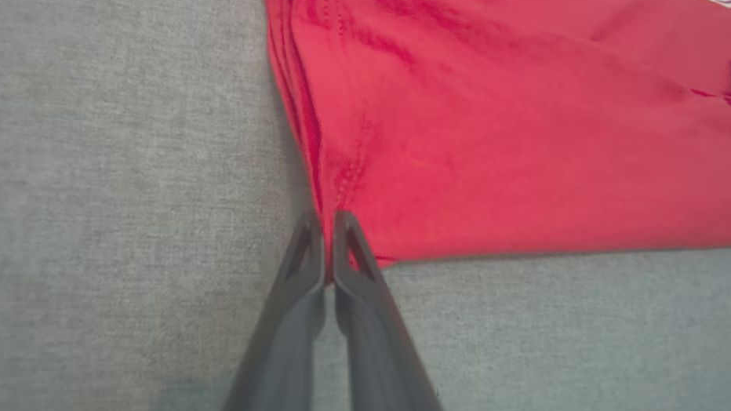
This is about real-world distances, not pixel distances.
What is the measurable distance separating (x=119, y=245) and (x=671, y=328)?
8.37 inches

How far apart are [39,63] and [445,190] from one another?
13.5 cm

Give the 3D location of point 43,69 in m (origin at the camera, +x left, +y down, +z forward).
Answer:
(0.095, -0.040, 0.104)

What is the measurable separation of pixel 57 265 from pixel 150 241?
23 millimetres

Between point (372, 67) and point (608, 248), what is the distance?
0.392 ft

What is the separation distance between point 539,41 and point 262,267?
15.1 cm

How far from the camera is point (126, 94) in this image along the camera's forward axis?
0.362ft

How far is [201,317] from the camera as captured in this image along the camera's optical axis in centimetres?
10.6

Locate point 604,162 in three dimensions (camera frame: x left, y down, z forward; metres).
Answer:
(-0.100, -0.018, 0.170)

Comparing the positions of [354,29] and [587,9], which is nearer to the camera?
[354,29]

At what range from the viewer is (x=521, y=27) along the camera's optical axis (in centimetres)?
16.8

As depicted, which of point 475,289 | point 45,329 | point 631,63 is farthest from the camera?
point 631,63

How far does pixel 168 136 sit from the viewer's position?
11.1cm

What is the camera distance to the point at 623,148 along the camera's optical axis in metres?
0.17

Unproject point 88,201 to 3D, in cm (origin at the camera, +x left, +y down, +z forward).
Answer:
(7.5, -0.1, 10.0)

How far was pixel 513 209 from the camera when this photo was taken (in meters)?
0.15

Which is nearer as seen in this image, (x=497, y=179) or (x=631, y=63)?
(x=497, y=179)

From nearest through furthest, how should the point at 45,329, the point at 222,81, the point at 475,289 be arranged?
1. the point at 45,329
2. the point at 222,81
3. the point at 475,289

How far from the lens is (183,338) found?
0.10m

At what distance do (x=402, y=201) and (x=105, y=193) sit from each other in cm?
9.0

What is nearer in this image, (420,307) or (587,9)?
(420,307)

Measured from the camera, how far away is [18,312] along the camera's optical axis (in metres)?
0.09

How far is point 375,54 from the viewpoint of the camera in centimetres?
14.0
